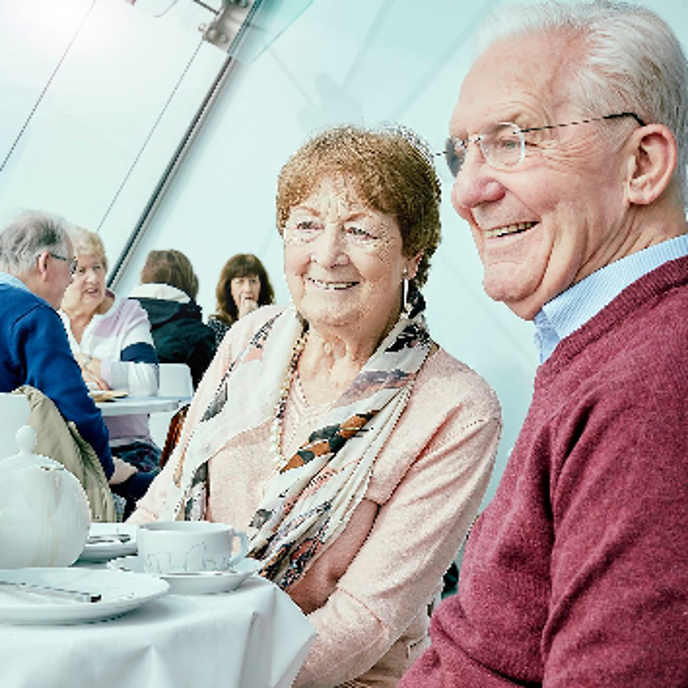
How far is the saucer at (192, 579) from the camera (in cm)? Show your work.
Opposite edges: (106, 565), (260, 566)
Physical size ~ 19.3 cm
Size in the image = sqrt((260 - 106)**2 + (566 - 565)**2) = 154 px
Focal length ~ 1100 px
Distance = focal length * physical size / size in the image = 1100 * 19.3 / 154 = 137.9 cm
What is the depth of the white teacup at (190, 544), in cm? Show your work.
Opposite edges: (137, 549), (245, 545)
Physical size ~ 13.8 cm
Size in the image = sqrt((245 - 137)**2 + (549 - 545)**2) = 108 px
Distance = focal length * physical size / size in the image = 1100 * 13.8 / 108 = 140.6 cm
